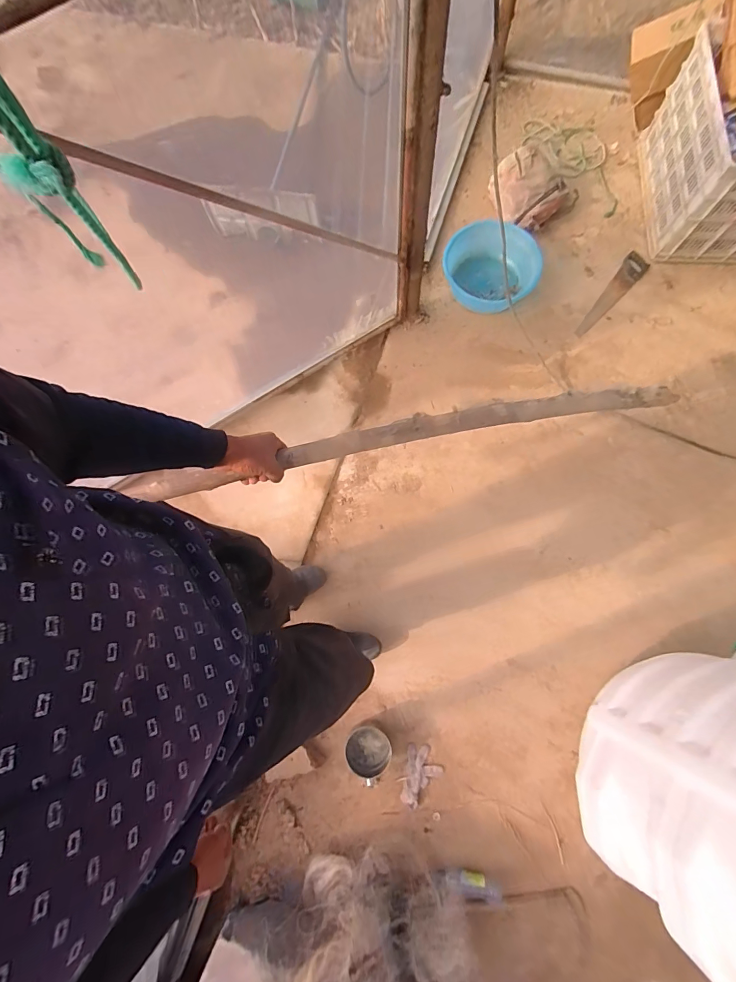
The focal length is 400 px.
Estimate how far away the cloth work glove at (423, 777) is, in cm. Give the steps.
Edges: (428, 745), (413, 810)
Actual size ~ 20.8 cm
Apparent size = sqrt((428 - 413)**2 + (810 - 745)**2) = 67 px
Depth = focal length * actual size / apparent size = 400 * 20.8 / 67 = 124.2 cm
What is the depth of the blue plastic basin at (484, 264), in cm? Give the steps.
Edges: (441, 265), (543, 265)
Actual size ~ 38.1 cm
Apparent size = 543 - 441 = 102 px
Depth = focal length * actual size / apparent size = 400 * 38.1 / 102 = 149.4 cm
